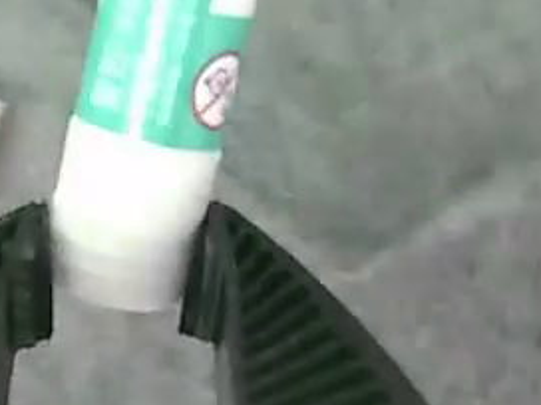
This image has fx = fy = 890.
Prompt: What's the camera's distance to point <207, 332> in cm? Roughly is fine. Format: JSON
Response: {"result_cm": 12}

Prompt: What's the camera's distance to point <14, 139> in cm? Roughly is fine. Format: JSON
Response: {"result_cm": 22}

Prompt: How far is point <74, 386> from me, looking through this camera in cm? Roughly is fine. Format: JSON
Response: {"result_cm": 24}

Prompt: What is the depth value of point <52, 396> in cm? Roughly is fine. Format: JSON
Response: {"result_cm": 24}

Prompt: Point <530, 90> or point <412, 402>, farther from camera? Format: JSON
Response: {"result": "point <530, 90>"}

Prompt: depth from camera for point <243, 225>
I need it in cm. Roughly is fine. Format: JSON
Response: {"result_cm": 13}

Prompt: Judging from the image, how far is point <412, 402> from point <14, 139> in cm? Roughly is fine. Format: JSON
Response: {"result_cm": 15}

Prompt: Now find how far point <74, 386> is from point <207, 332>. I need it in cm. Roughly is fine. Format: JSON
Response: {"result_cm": 12}

